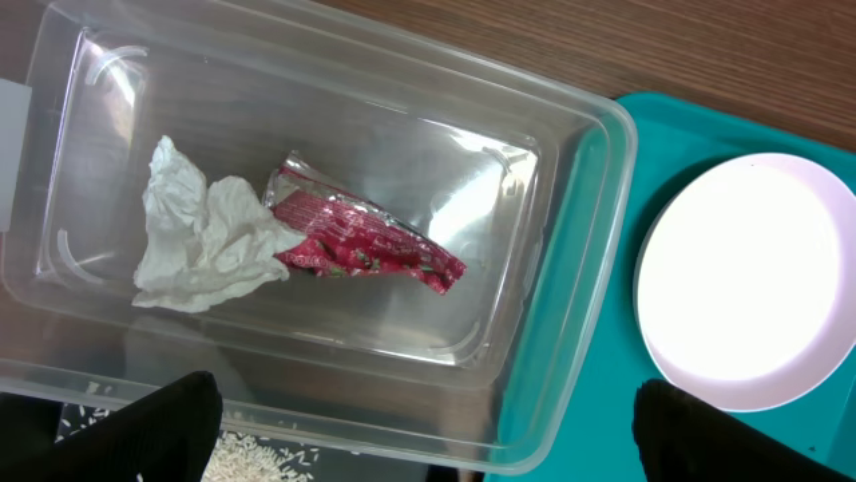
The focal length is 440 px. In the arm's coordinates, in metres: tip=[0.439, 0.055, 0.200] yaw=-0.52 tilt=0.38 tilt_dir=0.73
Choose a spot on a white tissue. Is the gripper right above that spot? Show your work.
White tissue: at (218, 236)
Spot straight below the gripper: (391, 271)
Gap right in the picture ≈ -0.096 m
Gap up in the picture ≈ 0.022 m
Picture right, in the arm's axes = (cos(yaw), sin(yaw)) = (cos(-0.52), sin(-0.52)) = (0.868, -0.497)
Picture up, in the arm's axes = (-sin(yaw), cos(yaw)) = (0.497, 0.868)
Move = gap right × picture right + gap up × picture up = -0.096 × (0.868, -0.497) + 0.022 × (0.497, 0.868) = (-0.072, 0.067) m
Target = tip + move = (0.439, 0.055) + (-0.072, 0.067) = (0.367, 0.122) m
Length of the move = √((-0.072)² + 0.067²) = 0.098 m
Lined up (within 0.02 m)? 0.098 ≥ 0.02, so no
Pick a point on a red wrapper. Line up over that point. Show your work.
Red wrapper: at (361, 243)
Spot straight below the gripper: (391, 271)
Gap right in the picture ≈ -0.018 m
Gap up in the picture ≈ 0.017 m
Picture right, in the arm's axes = (cos(yaw), sin(yaw)) = (cos(-0.52), sin(-0.52)) = (0.868, -0.497)
Picture up, in the arm's axes = (-sin(yaw), cos(yaw)) = (0.497, 0.868)
Move = gap right × picture right + gap up × picture up = -0.018 × (0.868, -0.497) + 0.017 × (0.497, 0.868) = (-0.007, 0.024) m
Target = tip + move = (0.439, 0.055) + (-0.007, 0.024) = (0.432, 0.079) m
Length of the move = √((-0.007)² + 0.024²) = 0.025 m
Lined up to begin with (within 0.02 m)? 0.025 ≥ 0.02, so no
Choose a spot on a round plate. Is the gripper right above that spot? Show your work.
Round plate: at (744, 289)
Spot straight below the gripper: (391, 271)
Gap right in the picture ≈ 0.263 m
Gap up in the picture ≈ -0.020 m
Picture right, in the arm's axes = (cos(yaw), sin(yaw)) = (cos(-0.52), sin(-0.52)) = (0.868, -0.497)
Picture up, in the arm's axes = (-sin(yaw), cos(yaw)) = (0.497, 0.868)
Move = gap right × picture right + gap up × picture up = 0.263 × (0.868, -0.497) + (-0.020) × (0.497, 0.868) = (0.218, -0.148) m
Target = tip + move = (0.439, 0.055) + (0.218, -0.148) = (0.657, -0.093) m
Length of the move = √(0.218² + (-0.148)²) = 0.263 m
Lined up (within 0.02 m)? 0.263 ≥ 0.02, so no
